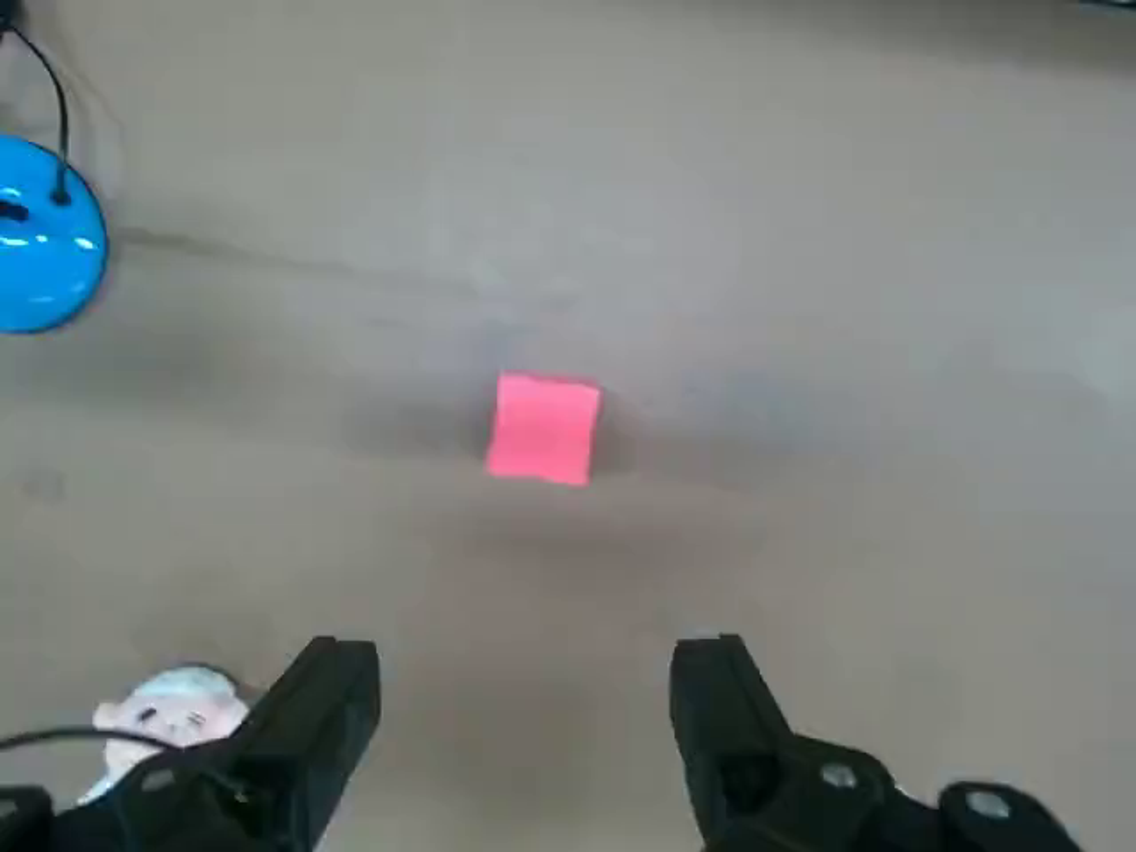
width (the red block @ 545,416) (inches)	2
